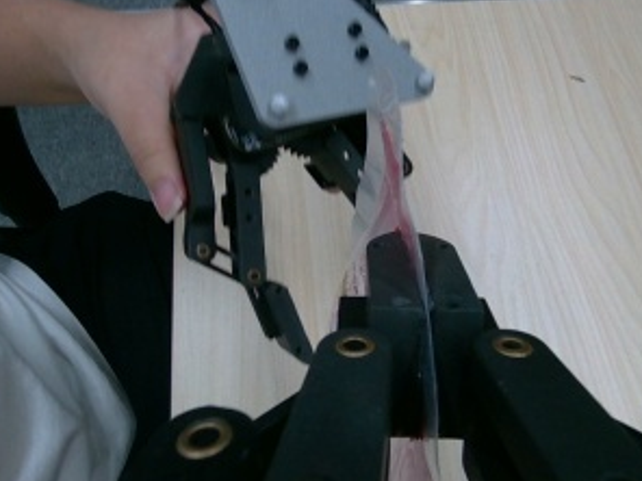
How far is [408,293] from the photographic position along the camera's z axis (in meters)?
0.082

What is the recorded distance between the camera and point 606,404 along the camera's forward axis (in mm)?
324

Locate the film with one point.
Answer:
(391, 187)

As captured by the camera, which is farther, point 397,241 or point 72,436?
point 72,436

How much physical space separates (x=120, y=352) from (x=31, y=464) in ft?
0.379

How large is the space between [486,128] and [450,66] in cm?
7.7

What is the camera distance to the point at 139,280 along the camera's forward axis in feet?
1.464

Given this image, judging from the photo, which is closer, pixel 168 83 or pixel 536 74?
pixel 168 83

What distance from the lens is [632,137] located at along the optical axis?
0.405 metres

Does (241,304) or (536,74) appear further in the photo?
(536,74)

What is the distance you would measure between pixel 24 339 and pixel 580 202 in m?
0.451

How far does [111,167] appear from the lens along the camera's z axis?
1116 millimetres

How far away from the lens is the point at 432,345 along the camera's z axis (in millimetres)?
77

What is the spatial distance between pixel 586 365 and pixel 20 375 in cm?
39.4

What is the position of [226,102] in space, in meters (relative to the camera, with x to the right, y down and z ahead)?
(-0.035, -0.051, 0.179)

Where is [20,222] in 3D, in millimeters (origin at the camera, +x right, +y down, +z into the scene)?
(-334, -21, 559)

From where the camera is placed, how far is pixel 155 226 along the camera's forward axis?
476 millimetres

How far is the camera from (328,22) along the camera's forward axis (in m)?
0.151
